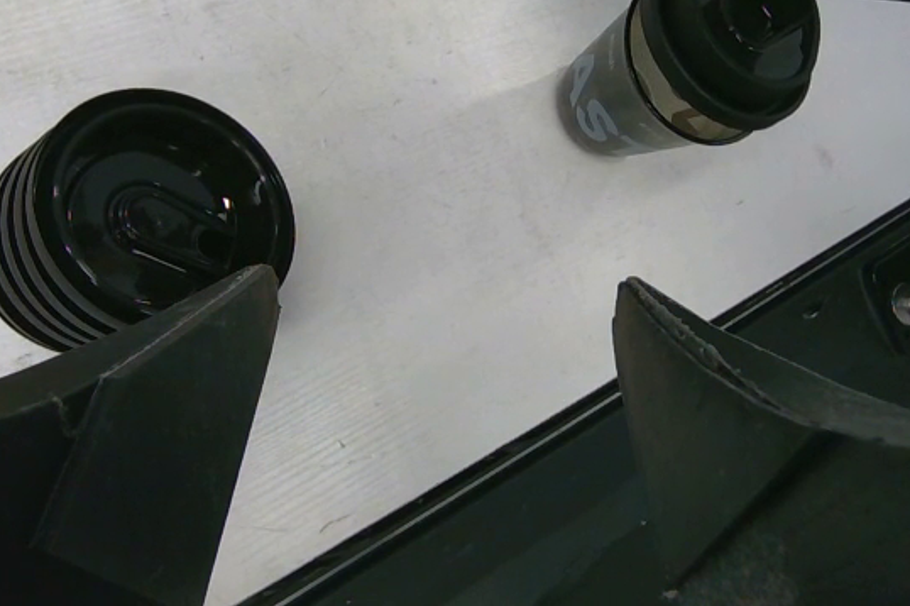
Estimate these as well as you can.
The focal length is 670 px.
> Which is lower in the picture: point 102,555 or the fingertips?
point 102,555
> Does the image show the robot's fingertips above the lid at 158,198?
no
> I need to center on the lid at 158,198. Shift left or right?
left
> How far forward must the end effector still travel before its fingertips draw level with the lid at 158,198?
~2.7 inches
